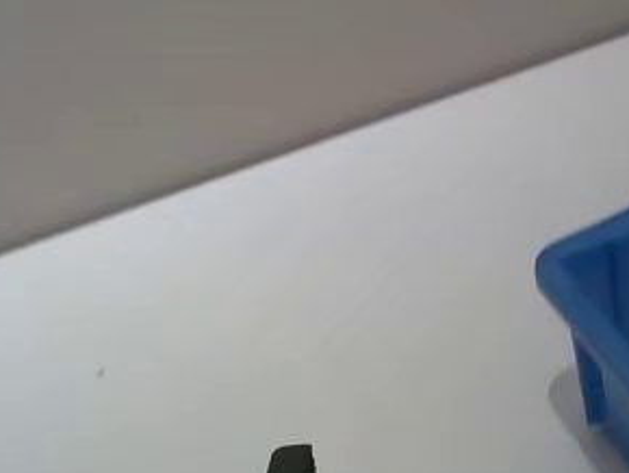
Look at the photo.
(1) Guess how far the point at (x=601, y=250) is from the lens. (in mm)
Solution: 276 mm
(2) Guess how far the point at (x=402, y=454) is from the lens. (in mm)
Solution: 323 mm
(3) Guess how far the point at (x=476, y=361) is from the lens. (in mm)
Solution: 350 mm
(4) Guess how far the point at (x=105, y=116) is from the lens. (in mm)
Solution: 489 mm
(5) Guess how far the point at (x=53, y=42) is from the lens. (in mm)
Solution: 461 mm
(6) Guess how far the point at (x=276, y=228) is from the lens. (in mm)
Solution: 460 mm
